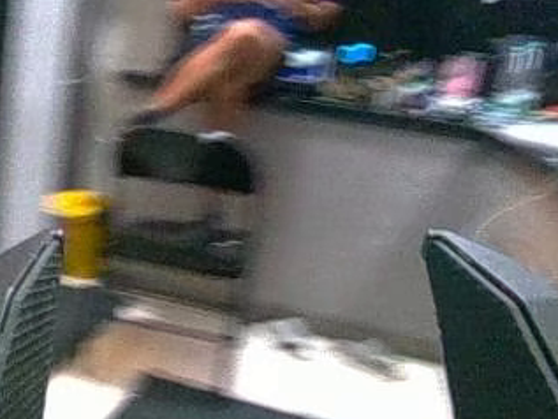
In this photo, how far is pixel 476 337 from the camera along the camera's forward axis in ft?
0.316

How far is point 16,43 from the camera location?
1032mm

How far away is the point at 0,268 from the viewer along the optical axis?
0.290 ft

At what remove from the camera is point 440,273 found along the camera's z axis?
108mm

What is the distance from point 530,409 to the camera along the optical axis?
0.272ft

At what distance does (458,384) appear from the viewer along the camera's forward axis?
0.103 m

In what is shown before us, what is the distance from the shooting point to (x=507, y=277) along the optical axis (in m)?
0.094

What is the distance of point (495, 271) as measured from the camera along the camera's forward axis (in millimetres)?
95

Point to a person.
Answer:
(245, 9)
